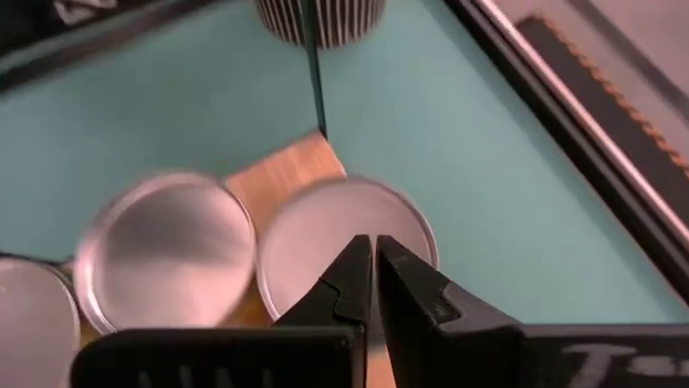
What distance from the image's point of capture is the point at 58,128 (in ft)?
1.019

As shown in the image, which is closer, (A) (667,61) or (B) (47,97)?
(B) (47,97)

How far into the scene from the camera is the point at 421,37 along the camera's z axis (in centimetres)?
33.1

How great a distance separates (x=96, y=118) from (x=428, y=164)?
288mm

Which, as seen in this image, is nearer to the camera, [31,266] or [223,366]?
[223,366]

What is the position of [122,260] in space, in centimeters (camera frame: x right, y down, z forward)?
(-8.0, 2.4, 13.0)

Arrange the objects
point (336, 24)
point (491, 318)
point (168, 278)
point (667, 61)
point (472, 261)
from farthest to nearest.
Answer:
point (667, 61), point (336, 24), point (472, 261), point (168, 278), point (491, 318)

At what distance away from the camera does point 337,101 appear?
313 mm

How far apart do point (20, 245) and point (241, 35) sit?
25.1 cm

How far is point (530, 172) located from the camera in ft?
0.946

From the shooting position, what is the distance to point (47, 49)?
33.3 cm

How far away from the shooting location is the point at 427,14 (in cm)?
33.8

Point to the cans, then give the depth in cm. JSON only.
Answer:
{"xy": [165, 251], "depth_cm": 13.1}

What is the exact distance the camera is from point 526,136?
29.8 centimetres

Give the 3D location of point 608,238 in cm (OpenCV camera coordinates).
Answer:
(20.2, 3.4, 27.1)

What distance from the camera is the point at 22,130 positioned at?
0.311m

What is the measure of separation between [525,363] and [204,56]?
35.9cm

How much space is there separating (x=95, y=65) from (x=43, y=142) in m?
0.082
